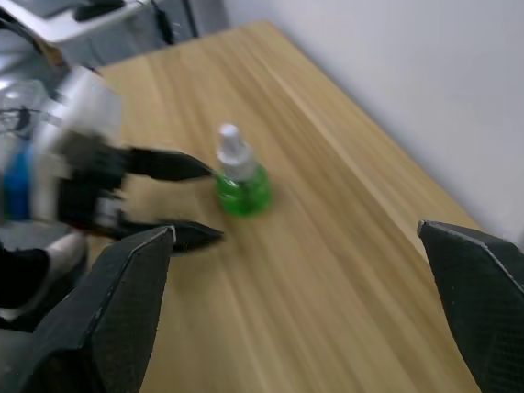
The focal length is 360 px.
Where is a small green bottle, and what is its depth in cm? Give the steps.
Pixel: (244, 189)
Edges: (219, 174), (260, 164)
Size in the image = √((260 - 219)² + (174 - 164)²) = 42 px
Physical size ≈ 3.7 cm
Distance = focal length · physical size / size in the image = 360 · 3.7 / 42 = 31.7 cm
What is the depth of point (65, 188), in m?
0.247
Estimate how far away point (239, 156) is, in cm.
29.2
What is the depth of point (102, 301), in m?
0.063
